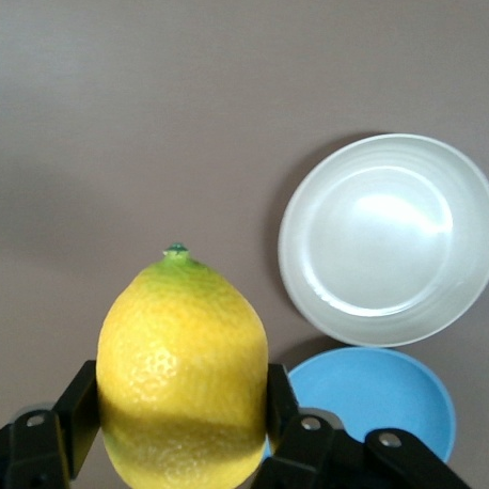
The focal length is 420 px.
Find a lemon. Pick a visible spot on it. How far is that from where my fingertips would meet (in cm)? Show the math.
Where the fingertips would meet: pixel (184, 393), depth: about 16.4 cm
Lemon: pixel (182, 365), depth: about 11.9 cm
Forward = object depth - fingertip depth = 11.9 - 16.4 = -4.5 cm
Right of the fingertips: about 0.2 cm
Down from the fingertips: about -2.5 cm
Total distance = sqrt(forward^2 + right^2 + down^2) = sqrt((-4.5)^2 + 0.2^2 + (-2.5)^2) = 5.2 cm
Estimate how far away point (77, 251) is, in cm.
40.2
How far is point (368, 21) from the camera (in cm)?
35.7
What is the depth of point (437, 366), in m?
0.42
